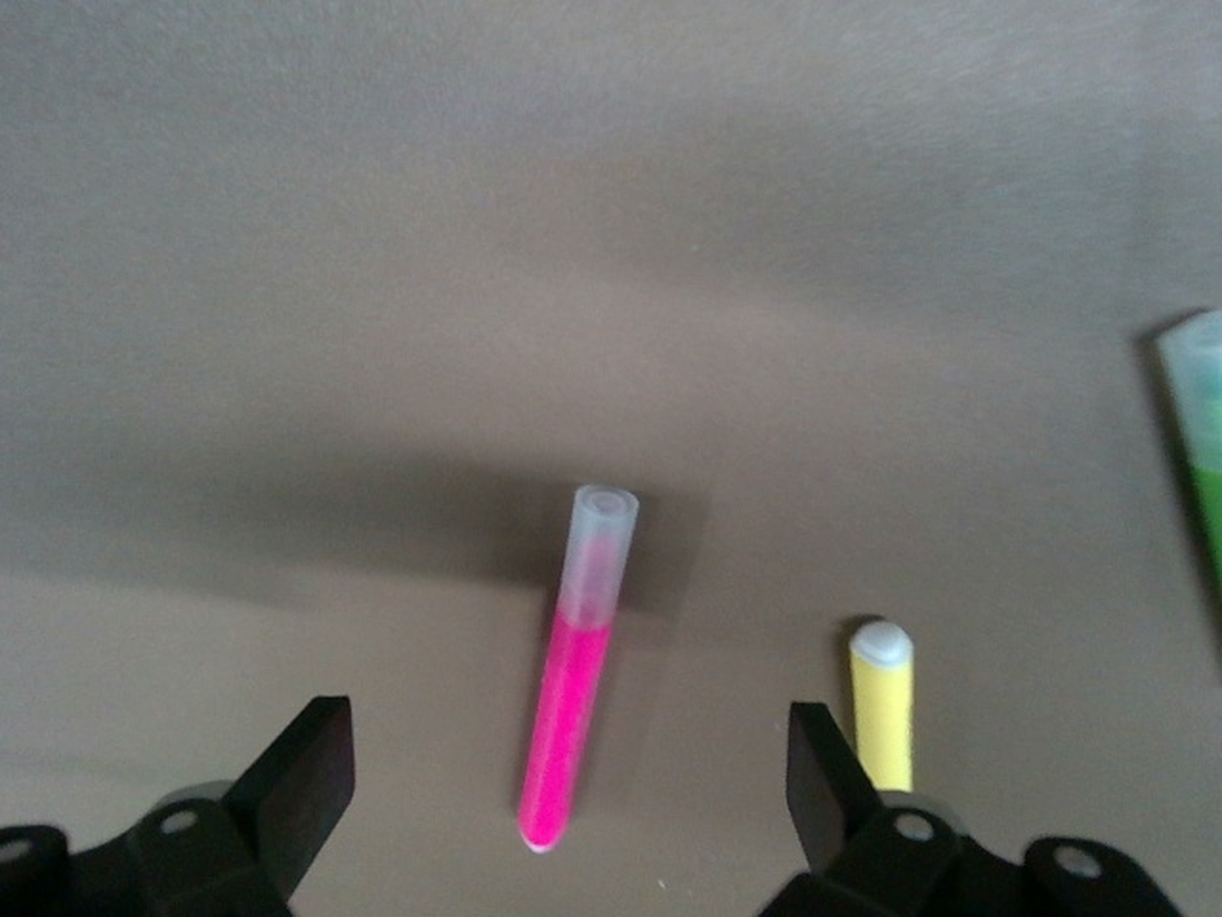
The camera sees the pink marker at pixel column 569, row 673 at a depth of 20.6 cm.
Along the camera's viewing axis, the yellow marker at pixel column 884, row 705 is 20.9 cm out.
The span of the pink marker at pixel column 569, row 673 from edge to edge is 1.6 cm.
